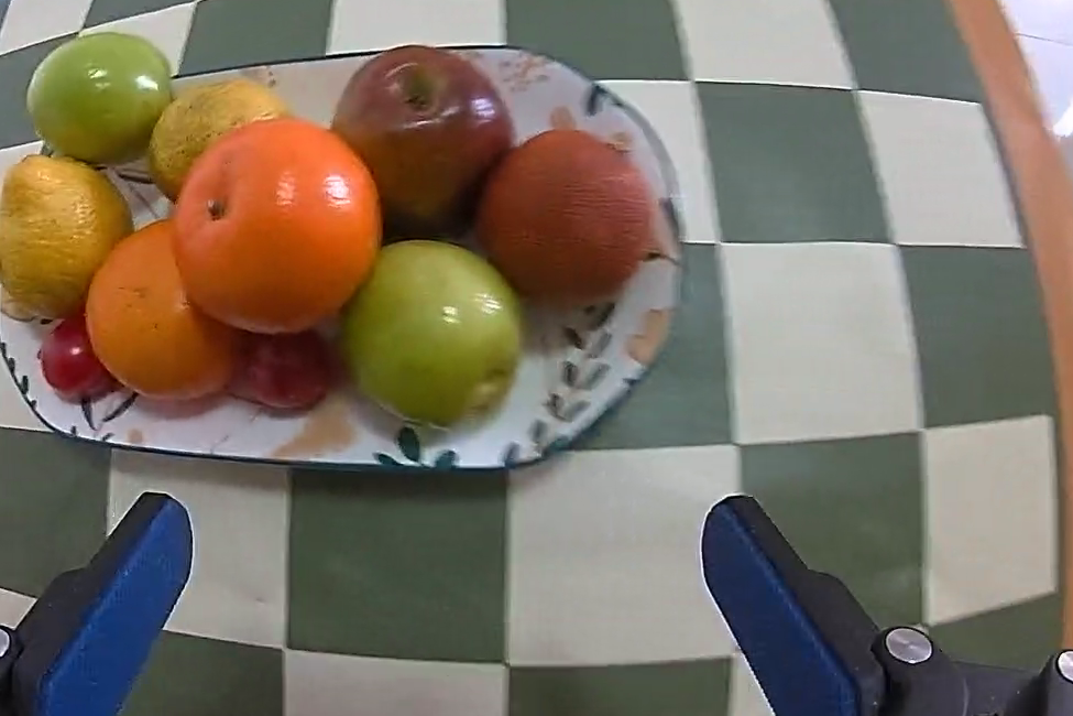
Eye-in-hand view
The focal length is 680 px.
how far is it the flowered plate near x=560, y=414 to the brown round fruit near x=568, y=216
=> About 0.063 m.
Give your best guess for how wide the brown round fruit is.
=> About 0.053 m.
What's the distance from my viewpoint to the brown round fruit?
=> About 0.191 m.
Next, the distance between the lemon near x=56, y=235 and the red apple near x=425, y=139.
=> About 0.135 m.
